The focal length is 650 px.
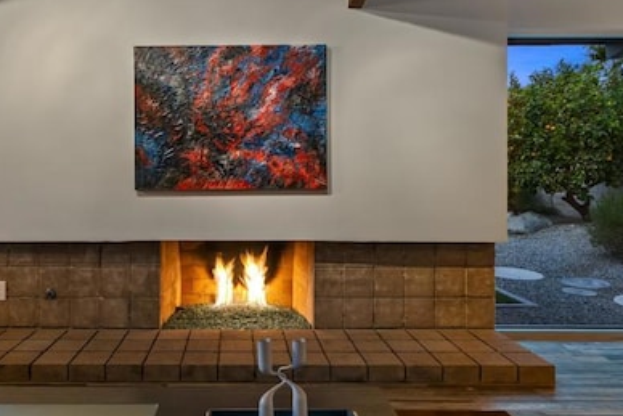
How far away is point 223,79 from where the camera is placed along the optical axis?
3.81 metres

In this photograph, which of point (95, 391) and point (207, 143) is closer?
point (95, 391)

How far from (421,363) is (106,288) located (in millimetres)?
1890

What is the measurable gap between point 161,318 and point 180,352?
1.69 ft

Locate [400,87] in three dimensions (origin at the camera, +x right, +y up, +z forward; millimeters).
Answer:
(524, 721, 3905)

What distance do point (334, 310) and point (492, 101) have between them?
5.16 ft

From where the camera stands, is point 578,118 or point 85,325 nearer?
point 85,325

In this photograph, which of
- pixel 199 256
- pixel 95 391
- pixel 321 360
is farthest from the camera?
pixel 199 256

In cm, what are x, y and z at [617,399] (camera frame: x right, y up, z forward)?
(148, -93, 341)

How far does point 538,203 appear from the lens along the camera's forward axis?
4.61m

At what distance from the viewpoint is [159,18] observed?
375cm

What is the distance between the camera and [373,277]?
406 cm

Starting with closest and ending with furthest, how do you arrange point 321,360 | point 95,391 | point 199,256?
point 95,391, point 321,360, point 199,256

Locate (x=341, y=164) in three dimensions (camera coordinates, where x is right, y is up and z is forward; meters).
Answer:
(0.17, 0.26, 3.90)

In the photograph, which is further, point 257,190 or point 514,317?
point 514,317

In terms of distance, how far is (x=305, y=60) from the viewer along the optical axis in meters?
3.83

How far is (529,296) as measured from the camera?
4.64 m

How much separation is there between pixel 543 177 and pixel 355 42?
1679 mm

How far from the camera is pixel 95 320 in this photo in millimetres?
3905

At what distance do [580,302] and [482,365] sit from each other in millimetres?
1496

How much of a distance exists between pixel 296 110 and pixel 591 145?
6.96ft

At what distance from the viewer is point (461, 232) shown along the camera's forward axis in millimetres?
4016

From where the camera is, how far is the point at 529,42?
4.47 m
